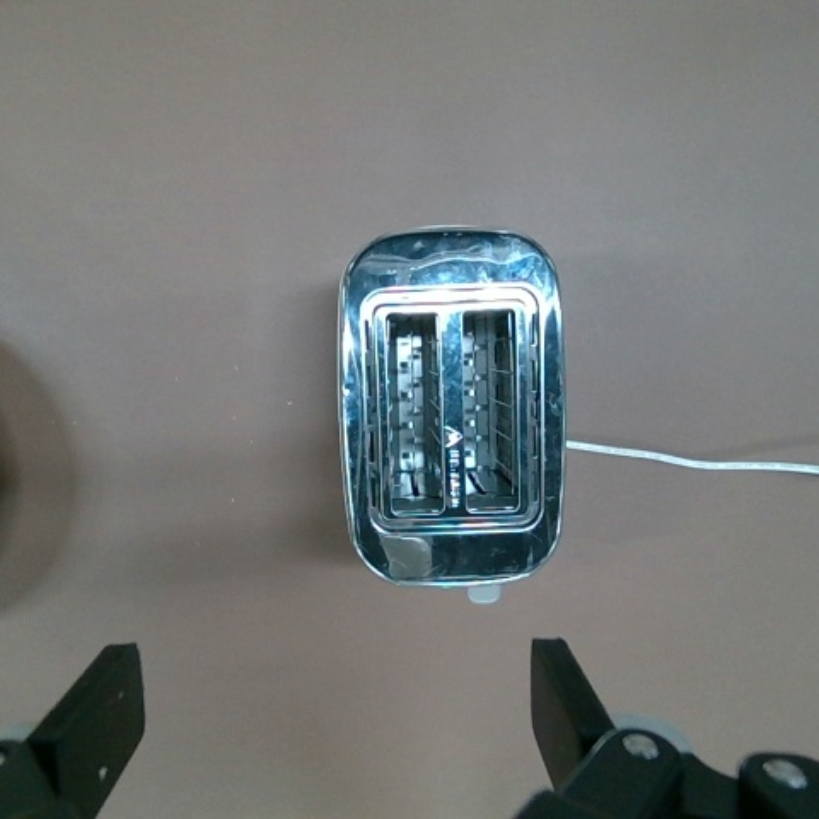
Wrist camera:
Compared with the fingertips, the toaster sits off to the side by 6.3 centimetres right.
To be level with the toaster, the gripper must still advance 29.5 centimetres.
